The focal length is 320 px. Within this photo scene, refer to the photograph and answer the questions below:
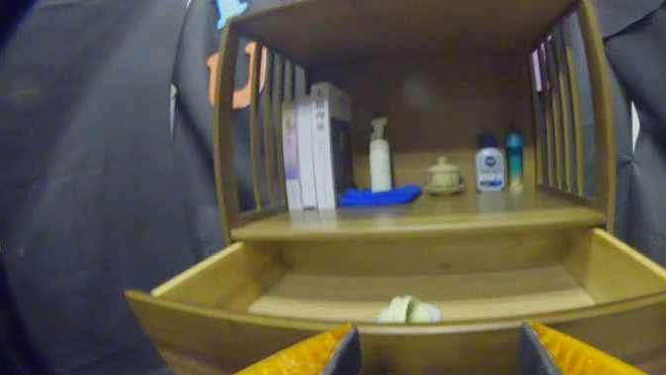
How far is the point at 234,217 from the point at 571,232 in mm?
513

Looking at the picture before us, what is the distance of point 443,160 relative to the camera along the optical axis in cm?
64.2

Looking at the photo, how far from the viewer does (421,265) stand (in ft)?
1.566

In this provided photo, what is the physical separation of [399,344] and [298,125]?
0.533 metres

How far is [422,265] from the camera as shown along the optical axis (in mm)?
477

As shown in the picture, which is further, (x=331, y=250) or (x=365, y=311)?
(x=331, y=250)

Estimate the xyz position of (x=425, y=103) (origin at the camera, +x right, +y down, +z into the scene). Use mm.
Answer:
(201, -221, 687)

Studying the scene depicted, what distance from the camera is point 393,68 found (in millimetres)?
705

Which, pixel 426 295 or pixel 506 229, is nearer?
pixel 506 229

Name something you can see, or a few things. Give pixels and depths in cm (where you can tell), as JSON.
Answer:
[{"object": "small lidded pot", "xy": [443, 177], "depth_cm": 61.4}, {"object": "spray bottle", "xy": [380, 154], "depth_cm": 68.7}, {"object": "blue cloth", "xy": [380, 198], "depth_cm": 59.8}, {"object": "countertop", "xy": [436, 217]}]

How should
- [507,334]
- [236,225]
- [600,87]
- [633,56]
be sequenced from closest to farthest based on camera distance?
[507,334] < [600,87] < [236,225] < [633,56]

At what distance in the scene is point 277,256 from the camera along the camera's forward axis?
54.4 cm

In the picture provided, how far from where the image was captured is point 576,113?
0.368m

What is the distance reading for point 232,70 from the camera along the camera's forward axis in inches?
18.89

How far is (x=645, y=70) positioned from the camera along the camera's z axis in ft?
1.739

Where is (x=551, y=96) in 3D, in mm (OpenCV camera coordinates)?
(382, -203, 465)

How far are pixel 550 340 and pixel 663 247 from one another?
0.916 m

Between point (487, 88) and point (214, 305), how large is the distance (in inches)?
28.15
